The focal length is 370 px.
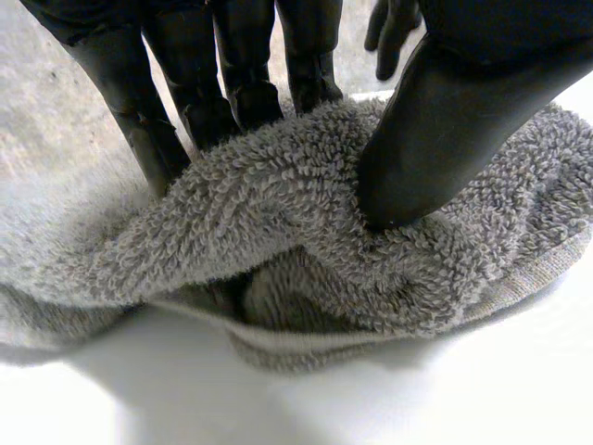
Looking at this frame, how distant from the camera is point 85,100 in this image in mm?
527

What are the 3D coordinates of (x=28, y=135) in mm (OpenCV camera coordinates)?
(-365, -122, 489)

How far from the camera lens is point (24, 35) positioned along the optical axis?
470 millimetres

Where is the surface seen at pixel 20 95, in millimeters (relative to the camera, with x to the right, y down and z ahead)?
(-366, -173, 477)

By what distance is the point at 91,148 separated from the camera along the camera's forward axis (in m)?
0.542

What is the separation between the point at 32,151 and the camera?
495 millimetres

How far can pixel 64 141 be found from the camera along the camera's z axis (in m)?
0.518

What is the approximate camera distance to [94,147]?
1.788 feet

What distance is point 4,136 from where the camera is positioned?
47.2 centimetres

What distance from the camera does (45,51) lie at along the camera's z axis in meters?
0.486

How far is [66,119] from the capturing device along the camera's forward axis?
0.515 m

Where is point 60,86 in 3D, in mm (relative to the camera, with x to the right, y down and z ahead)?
(-331, -194, 504)
